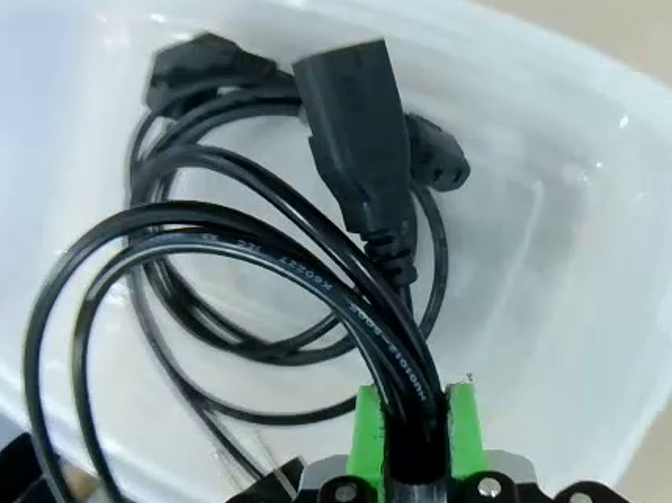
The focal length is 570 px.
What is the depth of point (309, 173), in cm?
27.4
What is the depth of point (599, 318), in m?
0.276
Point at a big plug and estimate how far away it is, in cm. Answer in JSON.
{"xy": [359, 148], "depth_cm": 12.3}
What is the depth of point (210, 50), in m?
0.225
